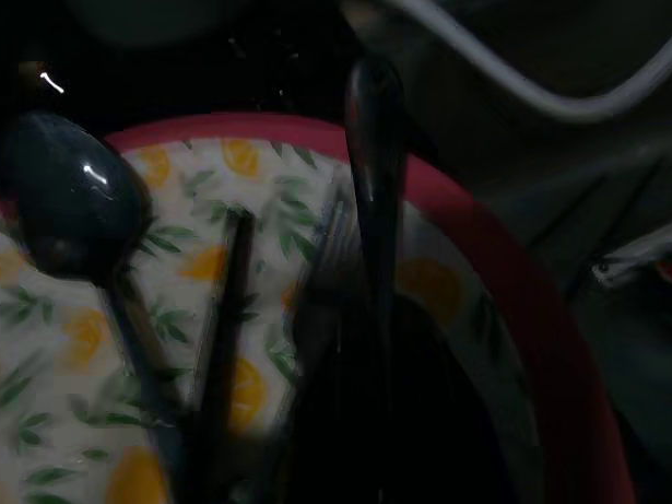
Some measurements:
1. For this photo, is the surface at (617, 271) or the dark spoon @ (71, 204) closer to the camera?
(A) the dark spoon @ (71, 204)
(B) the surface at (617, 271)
(A) the dark spoon @ (71, 204)
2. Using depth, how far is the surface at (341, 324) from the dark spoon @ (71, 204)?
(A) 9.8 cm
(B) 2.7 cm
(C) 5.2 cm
(A) 9.8 cm
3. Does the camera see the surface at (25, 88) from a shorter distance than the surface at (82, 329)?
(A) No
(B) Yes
(A) No
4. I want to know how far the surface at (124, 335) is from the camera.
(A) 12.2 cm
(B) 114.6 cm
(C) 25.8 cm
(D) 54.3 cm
(A) 12.2 cm
